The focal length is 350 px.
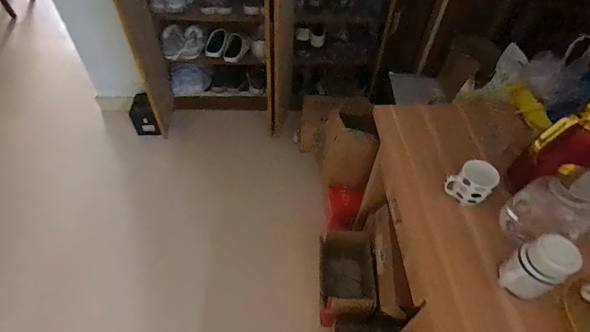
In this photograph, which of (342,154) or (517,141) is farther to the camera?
(342,154)

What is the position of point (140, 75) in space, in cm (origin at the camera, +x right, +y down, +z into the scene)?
(-84.0, -49.1, 188.0)

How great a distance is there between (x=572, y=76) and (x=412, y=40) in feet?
3.058

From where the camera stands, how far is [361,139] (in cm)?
139.7

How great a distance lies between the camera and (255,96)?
2.087 meters

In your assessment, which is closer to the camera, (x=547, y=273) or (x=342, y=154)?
(x=547, y=273)

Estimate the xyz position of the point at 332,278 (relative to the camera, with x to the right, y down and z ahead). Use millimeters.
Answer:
(158, 475, 1459)

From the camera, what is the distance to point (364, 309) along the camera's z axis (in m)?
1.188

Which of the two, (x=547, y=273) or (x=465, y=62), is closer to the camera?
(x=547, y=273)

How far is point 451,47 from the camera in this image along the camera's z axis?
1647mm

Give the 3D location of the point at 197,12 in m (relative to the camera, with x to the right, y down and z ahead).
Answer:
(-0.492, -0.776, 1.742)

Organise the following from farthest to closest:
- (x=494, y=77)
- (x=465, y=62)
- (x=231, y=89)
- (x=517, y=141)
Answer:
(x=231, y=89) > (x=465, y=62) > (x=494, y=77) > (x=517, y=141)

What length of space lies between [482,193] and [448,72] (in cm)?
105.6

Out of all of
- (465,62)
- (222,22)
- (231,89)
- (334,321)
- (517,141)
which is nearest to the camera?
(517,141)

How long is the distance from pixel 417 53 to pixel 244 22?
93.4 cm

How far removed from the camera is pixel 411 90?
5.579 feet

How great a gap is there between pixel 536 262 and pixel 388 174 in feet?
1.471

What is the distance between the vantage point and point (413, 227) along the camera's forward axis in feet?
2.831

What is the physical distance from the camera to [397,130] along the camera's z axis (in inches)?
41.31

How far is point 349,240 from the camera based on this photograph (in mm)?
1474

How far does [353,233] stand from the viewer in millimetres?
1474

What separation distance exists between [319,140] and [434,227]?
31.17 inches

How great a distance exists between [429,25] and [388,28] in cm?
28.9
